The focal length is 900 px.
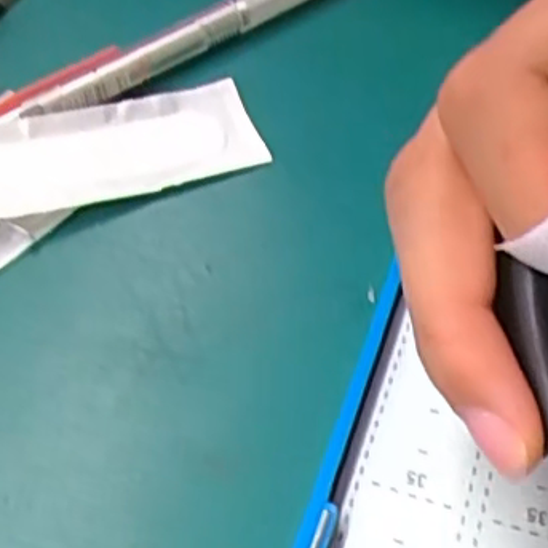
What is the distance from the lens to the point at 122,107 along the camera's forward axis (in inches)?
9.40

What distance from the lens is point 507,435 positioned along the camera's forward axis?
0.453 feet

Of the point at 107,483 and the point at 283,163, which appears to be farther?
the point at 283,163

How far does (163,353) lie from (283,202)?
0.054 metres

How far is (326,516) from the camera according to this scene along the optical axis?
168 millimetres

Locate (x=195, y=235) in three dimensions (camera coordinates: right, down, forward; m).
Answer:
(-0.019, -0.009, 0.221)

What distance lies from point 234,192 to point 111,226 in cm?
3.2

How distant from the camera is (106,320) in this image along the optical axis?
207 millimetres

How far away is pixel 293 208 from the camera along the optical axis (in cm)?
23.0

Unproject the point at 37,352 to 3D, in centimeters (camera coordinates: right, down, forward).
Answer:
(-5.2, 1.7, 20.1)

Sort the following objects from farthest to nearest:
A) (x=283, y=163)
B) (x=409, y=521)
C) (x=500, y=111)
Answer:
(x=283, y=163) → (x=409, y=521) → (x=500, y=111)

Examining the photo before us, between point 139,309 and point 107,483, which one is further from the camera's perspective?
point 139,309

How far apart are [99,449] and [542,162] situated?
10.8cm

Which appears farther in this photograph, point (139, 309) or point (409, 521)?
point (139, 309)

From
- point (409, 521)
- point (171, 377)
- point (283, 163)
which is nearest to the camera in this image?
point (409, 521)

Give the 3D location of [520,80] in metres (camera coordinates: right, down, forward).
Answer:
(0.036, -0.029, 0.133)

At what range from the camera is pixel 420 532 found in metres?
0.173

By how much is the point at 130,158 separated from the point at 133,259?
3.3 cm

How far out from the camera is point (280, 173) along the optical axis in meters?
0.234

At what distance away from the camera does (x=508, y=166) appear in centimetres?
13.3

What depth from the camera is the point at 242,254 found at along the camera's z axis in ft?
0.721

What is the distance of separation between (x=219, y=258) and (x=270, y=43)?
0.075 meters

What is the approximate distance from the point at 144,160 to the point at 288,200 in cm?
3.9
